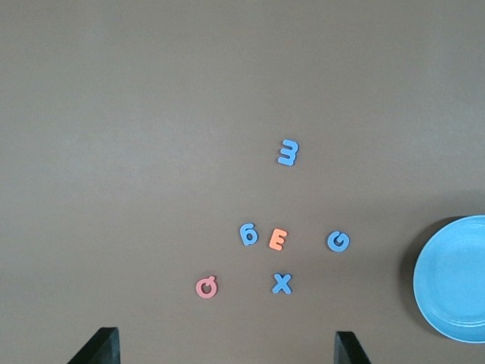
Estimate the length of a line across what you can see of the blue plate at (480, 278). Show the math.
Actual size: about 19.7 cm
Edges: (480, 216), (480, 343)
Size in the image = 343 - 216 = 127 px
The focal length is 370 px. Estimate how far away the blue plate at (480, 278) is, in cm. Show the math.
Distance from the camera = focal length * actual size / size in the image = 370 * 19.7 / 127 = 57.4 cm
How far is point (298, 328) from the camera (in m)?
0.595
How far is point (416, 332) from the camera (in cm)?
58.7
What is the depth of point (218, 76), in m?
0.564
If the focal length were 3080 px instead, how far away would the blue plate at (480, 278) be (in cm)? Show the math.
Distance from the camera = focal length * actual size / size in the image = 3080 * 19.7 / 127 = 477.8 cm
